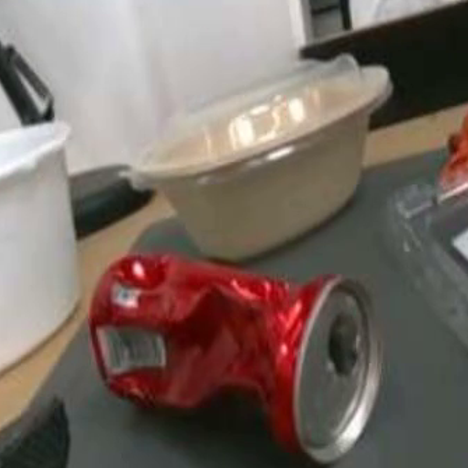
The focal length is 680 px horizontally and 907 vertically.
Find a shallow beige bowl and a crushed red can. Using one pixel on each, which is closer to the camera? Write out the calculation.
Shallow beige bowl: pixel (268, 164), depth: about 40.7 cm
Crushed red can: pixel (234, 351), depth: about 25.2 cm
Depths: 25.2 < 40.7
Closer: crushed red can
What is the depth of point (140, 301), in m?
0.291
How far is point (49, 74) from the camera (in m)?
0.800
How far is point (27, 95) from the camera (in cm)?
66.7
